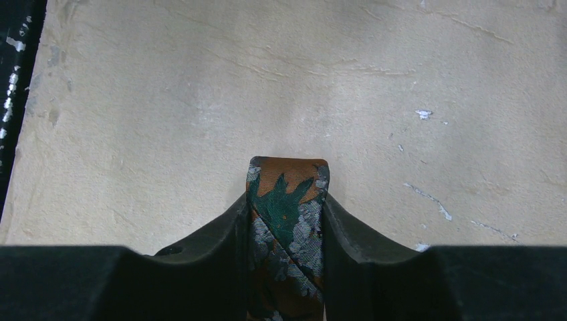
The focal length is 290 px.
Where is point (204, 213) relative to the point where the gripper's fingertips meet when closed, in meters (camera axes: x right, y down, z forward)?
(-0.044, 0.011, 0.006)

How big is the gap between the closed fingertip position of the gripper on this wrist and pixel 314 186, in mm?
34

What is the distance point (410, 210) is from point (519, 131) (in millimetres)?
74

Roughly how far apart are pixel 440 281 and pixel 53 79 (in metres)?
0.21

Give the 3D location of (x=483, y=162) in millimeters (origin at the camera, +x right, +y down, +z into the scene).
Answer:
(103, -1, 153)

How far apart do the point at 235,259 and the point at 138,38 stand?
5.93 inches

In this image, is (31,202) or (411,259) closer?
(411,259)

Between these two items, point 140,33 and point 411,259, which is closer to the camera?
point 411,259

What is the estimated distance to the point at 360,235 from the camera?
3.40 inches

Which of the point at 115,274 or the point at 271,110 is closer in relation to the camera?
the point at 115,274

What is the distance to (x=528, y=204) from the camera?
15.0 cm

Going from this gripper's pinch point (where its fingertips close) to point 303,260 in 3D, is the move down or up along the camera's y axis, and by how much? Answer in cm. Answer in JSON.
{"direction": "down", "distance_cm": 2.1}

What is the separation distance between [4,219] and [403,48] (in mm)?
241

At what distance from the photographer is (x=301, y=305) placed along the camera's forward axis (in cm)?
11.0

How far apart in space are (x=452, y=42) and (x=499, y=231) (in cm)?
10.5

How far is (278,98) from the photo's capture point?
161 millimetres

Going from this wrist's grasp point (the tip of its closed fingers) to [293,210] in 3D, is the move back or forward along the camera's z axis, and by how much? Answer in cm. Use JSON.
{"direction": "back", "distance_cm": 3.5}

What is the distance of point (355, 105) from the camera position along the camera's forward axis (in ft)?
0.52

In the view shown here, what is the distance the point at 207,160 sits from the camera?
15.9 centimetres

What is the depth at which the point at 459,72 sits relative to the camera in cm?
15.9

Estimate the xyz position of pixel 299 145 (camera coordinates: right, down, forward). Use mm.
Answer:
(6, -11, 158)

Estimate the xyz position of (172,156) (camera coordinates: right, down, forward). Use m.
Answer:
(-0.064, -0.005, 0.160)

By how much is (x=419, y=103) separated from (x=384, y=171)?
0.139ft

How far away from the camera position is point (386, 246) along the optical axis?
0.253ft

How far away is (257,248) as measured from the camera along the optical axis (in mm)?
113
